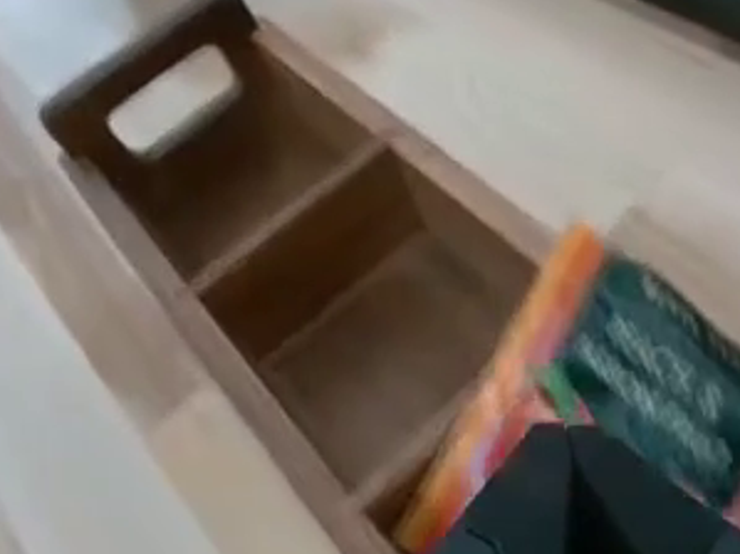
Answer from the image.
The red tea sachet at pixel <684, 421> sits 0.124 m from the camera.
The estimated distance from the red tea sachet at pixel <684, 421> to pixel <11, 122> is 0.337 m.
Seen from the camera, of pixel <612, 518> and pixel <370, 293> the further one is pixel <370, 293>.
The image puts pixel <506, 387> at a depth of 0.149 m.
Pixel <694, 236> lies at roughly 0.222 m from the camera.
